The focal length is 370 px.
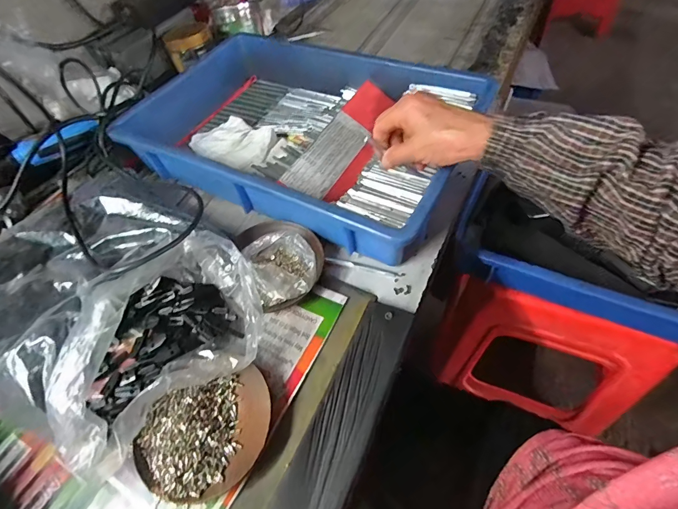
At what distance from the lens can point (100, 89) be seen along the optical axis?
52.7cm

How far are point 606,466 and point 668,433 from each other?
0.683m

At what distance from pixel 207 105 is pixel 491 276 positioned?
512 mm

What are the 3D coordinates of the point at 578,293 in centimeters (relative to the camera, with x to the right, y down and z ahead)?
(29.0, 4.7, 44.2)

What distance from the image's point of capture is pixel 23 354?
28.7cm

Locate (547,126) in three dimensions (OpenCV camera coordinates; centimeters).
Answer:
(17.0, -10.3, 29.7)

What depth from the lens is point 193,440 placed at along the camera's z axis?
298mm

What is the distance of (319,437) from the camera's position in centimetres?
30.4

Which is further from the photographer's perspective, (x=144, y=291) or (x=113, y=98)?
(x=113, y=98)

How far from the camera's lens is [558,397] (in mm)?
931

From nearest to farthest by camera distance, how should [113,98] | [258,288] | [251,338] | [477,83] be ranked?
[251,338] < [258,288] < [477,83] < [113,98]

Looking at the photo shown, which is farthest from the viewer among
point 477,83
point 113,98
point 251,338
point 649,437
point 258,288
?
point 649,437

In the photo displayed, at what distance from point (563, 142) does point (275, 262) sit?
0.971 feet

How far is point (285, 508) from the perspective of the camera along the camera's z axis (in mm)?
273

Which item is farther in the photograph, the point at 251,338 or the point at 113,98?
the point at 113,98

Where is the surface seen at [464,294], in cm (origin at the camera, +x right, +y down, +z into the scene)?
(19.4, 6.2, 56.5)

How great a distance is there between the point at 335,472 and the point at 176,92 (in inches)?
21.61

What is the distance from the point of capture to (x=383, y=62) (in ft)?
1.727

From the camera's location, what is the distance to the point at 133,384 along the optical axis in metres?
0.342

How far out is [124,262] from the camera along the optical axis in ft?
1.182

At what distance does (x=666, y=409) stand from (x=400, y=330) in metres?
0.855

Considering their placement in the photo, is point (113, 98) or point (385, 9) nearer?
point (113, 98)

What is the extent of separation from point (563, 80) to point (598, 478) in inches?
79.39
